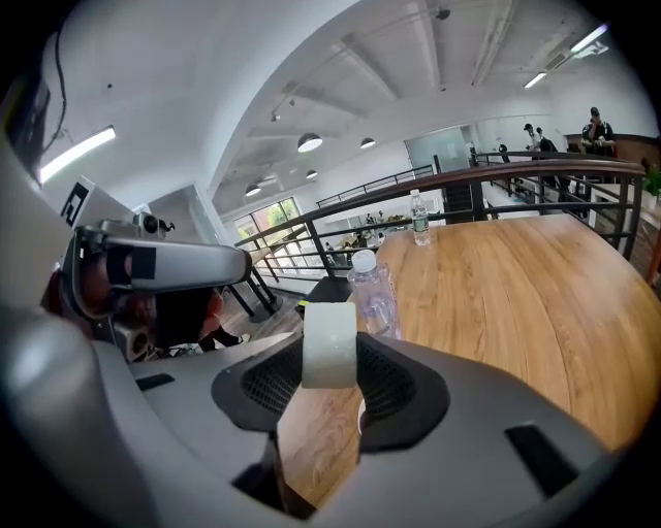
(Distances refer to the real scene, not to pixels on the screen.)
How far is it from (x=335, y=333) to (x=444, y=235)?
71.0 cm

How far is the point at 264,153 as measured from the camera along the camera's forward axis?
4109 millimetres

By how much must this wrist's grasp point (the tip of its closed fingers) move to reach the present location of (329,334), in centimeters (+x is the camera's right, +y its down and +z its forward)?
(0.5, -0.6, -1.6)

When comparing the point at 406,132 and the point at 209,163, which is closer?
the point at 209,163

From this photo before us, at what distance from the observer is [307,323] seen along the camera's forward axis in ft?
0.311

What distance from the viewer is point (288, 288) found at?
216.1cm

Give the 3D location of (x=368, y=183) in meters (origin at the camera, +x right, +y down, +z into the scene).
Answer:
(1.346, -2.897, 5.584)

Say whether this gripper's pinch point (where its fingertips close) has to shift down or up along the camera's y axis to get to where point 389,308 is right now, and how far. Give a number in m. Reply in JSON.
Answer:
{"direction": "down", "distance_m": 0.024}

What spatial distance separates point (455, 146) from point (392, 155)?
2.195m

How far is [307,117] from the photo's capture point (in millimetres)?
3296

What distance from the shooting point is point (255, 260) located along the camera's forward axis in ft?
5.337

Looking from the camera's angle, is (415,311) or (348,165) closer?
(415,311)

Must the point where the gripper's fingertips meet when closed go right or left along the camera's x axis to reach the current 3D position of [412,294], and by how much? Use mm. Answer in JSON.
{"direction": "right", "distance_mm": 229}

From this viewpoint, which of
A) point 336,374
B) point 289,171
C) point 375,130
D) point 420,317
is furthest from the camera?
point 289,171

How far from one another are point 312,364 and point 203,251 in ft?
0.321

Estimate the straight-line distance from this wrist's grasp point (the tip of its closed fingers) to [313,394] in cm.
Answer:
27.4

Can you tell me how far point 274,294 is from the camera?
92.75 inches

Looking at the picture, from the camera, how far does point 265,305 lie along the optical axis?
77.03 inches

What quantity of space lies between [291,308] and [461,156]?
21.209 feet

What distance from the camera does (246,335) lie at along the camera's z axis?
5.358 ft

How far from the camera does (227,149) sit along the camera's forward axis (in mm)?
1412

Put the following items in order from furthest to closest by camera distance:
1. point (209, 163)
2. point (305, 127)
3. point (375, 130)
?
point (375, 130) → point (305, 127) → point (209, 163)

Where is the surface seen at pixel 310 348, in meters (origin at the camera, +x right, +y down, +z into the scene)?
(-0.014, 0.056, 0.088)

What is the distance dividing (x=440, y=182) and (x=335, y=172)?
6.251 m

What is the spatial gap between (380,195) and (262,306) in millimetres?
2172

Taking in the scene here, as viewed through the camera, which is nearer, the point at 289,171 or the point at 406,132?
the point at 406,132

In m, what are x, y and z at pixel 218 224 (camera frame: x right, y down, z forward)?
(-2.027, -0.604, 2.374)
